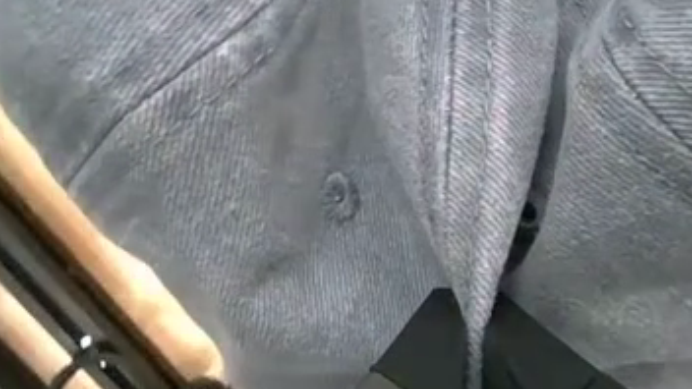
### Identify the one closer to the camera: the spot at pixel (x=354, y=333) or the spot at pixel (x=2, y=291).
spot at pixel (x=354, y=333)

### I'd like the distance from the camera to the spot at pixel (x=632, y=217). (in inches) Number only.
3.7

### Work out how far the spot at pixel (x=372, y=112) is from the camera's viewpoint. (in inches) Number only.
4.2

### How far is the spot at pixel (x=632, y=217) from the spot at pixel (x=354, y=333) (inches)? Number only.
2.0

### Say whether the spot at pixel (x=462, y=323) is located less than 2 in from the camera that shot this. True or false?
false

